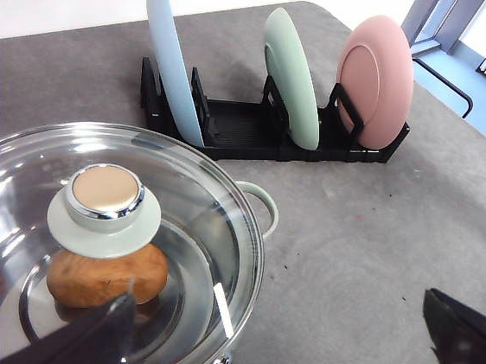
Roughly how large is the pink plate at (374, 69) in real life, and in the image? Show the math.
Physical size ≈ 17.2 cm
Edge pixels: (359, 25), (398, 133)
Size in pixels = √((398 - 359)² + (133 - 25)²) = 115 px
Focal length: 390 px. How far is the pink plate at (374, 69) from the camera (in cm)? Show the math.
Distance from the camera = focal length · physical size / size in pixels = 390 · 17.2 / 115 = 58.3 cm
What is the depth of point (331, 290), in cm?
49.4
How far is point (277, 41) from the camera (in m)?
0.48
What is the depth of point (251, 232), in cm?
34.5
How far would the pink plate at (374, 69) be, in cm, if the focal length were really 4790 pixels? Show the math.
Distance from the camera = focal length · physical size / size in pixels = 4790 · 17.2 / 115 = 716.4 cm
